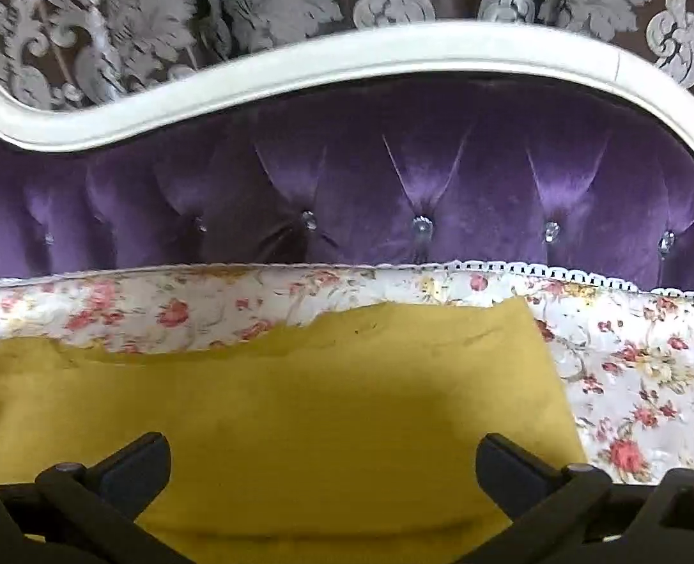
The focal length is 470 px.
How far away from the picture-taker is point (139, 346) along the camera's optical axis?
295 mm

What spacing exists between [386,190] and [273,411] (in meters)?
0.180

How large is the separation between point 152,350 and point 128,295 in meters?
0.071

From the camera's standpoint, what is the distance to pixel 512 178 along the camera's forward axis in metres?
0.313

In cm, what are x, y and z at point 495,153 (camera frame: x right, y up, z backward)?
(10.3, 9.1, -31.1)

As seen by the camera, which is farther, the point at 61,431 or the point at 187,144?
the point at 187,144

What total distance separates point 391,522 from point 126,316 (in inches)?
10.07

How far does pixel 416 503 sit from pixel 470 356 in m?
0.092

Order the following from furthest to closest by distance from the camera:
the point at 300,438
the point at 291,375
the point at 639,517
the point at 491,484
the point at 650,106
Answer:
the point at 650,106
the point at 291,375
the point at 300,438
the point at 491,484
the point at 639,517

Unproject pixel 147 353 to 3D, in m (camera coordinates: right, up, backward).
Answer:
(-0.130, -0.045, -0.289)

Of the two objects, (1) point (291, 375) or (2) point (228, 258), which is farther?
(2) point (228, 258)

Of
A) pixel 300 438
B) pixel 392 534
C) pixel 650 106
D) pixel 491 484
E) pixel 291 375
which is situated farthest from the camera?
pixel 650 106

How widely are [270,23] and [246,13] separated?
39 mm

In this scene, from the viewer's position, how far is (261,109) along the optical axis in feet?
1.150

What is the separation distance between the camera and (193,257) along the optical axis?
0.386 meters

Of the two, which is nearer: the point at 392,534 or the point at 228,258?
the point at 392,534

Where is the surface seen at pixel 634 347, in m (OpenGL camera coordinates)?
(0.188, -0.038, -0.266)

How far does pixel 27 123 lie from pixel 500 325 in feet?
1.661

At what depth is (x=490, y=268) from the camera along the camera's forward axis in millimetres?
318

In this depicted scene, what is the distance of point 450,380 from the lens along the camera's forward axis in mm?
229

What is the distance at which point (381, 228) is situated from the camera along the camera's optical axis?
34.3cm

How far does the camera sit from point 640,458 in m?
0.187

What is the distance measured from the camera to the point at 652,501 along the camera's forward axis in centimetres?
6.5
